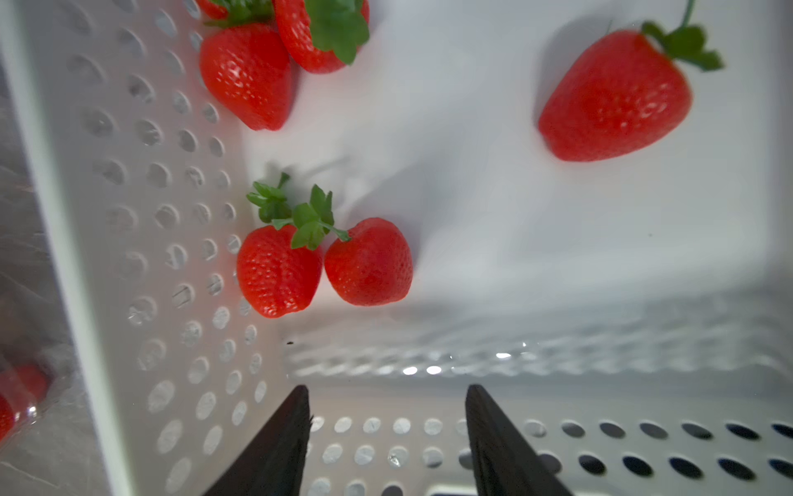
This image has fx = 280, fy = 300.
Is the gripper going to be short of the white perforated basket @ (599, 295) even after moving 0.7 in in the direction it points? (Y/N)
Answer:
Y
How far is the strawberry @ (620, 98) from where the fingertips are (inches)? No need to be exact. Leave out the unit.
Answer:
5
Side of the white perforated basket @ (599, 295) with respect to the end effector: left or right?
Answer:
right
